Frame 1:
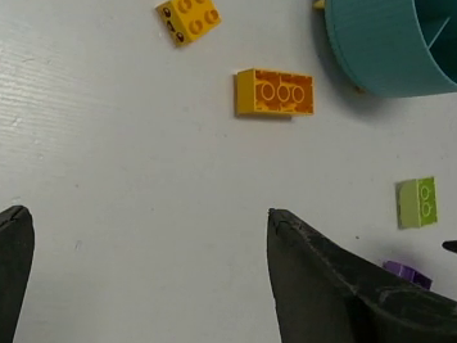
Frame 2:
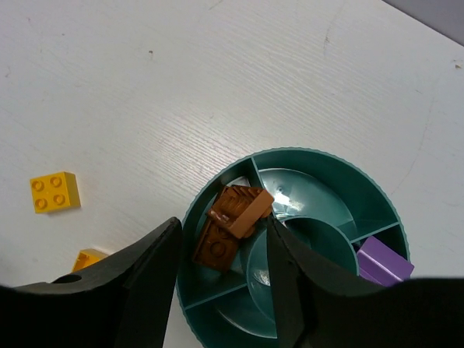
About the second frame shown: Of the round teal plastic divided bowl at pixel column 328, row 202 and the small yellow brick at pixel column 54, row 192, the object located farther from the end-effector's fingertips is the small yellow brick.
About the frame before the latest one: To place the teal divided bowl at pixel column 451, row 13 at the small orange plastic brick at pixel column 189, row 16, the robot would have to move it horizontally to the left in the image.
